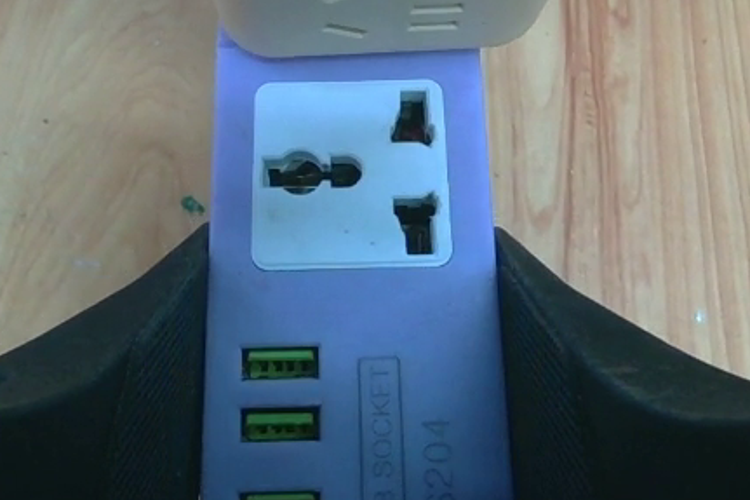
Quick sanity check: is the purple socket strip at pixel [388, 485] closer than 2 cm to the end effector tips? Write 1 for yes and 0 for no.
0

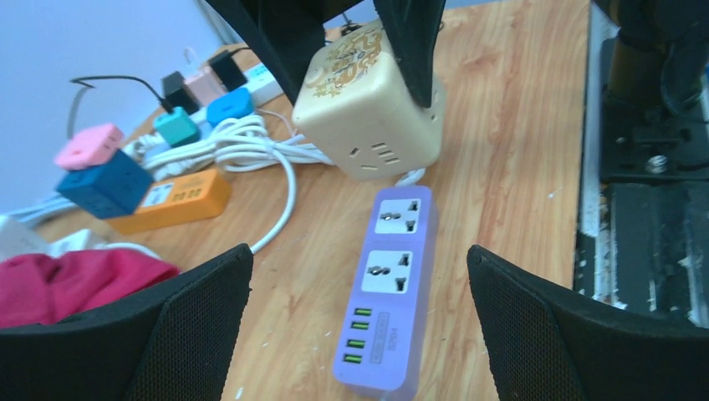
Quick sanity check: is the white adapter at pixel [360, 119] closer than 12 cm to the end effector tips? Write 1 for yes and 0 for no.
1

